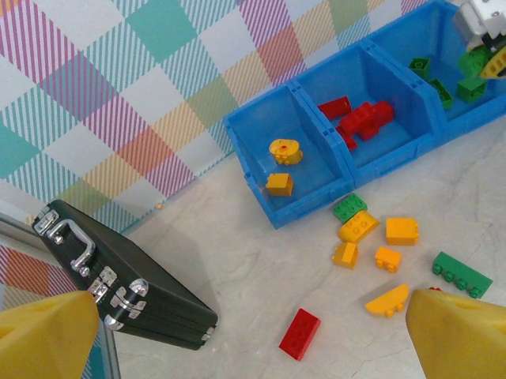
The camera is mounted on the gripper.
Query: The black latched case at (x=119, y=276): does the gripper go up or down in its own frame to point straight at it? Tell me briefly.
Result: The gripper should go down.
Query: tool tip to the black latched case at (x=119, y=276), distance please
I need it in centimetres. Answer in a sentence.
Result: The fingertips are 32.7 centimeters from the black latched case at (x=119, y=276).
